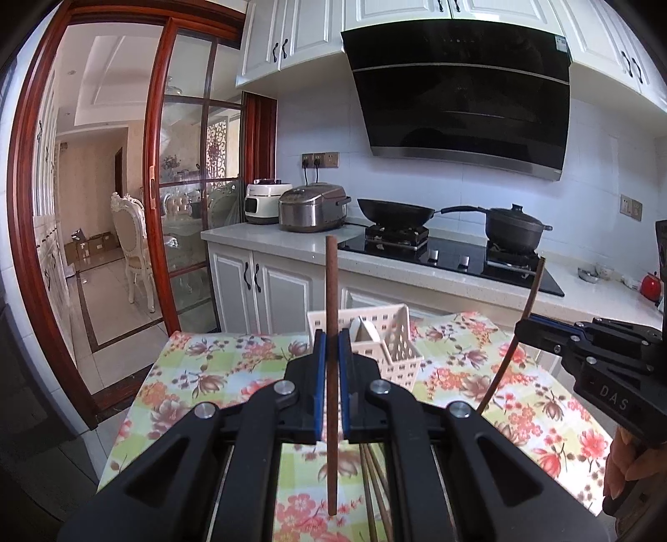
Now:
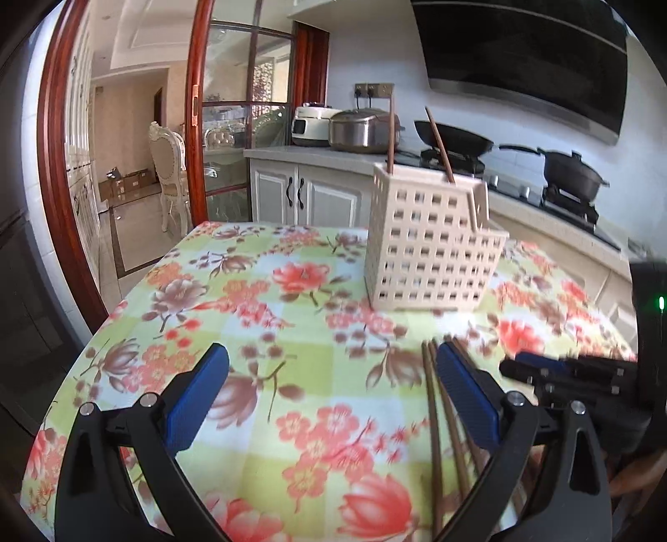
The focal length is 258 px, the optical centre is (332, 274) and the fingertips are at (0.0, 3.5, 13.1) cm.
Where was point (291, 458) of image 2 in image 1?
[276, 527]
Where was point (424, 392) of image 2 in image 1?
[360, 479]
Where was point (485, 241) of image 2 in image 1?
[402, 367]
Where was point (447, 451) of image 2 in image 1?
[377, 516]
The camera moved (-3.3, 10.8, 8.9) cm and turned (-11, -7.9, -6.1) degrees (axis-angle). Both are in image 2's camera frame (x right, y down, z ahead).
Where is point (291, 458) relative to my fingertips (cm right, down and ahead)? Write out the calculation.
In image 1: (276, 527)
Lens distortion: too large to triangulate
Depth ≈ 14.2 cm
Right of the camera ≈ -2.8 cm
Down from the camera ≈ 12.6 cm
Offset = (right, down, depth) - fingertips = (-2.8, 12.6, 14.2) - (0.0, 3.5, 13.1) = (-2.8, 9.1, 1.1) cm
Between the fingers? no
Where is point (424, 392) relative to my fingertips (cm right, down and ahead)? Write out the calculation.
In image 1: (360, 479)
Lens distortion: too large to triangulate
Depth ≈ 19.4 cm
Right of the camera ≈ 7.8 cm
Down from the camera ≈ 10.1 cm
Offset = (right, down, depth) - fingertips = (7.8, 10.1, 19.4) - (0.0, 3.5, 13.1) = (7.8, 6.6, 6.3) cm
Between the fingers? no
